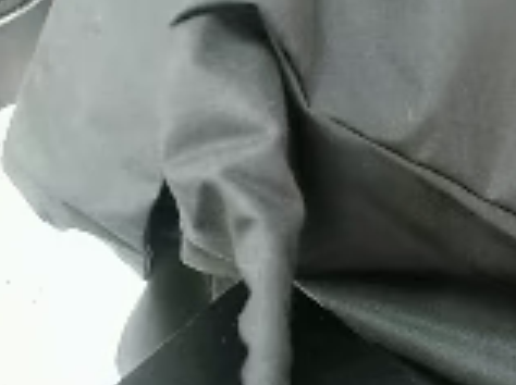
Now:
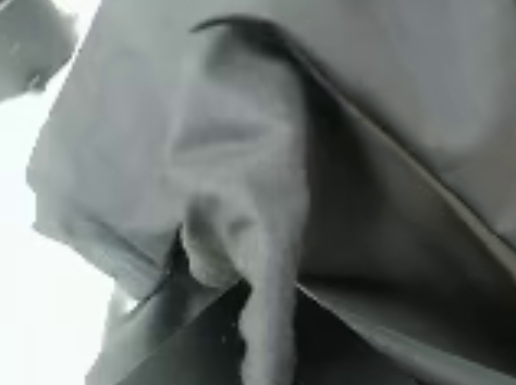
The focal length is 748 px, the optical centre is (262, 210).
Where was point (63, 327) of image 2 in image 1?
[102, 312]
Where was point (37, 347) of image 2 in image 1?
[76, 332]
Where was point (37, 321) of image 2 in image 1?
[77, 306]
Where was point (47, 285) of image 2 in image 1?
[87, 271]
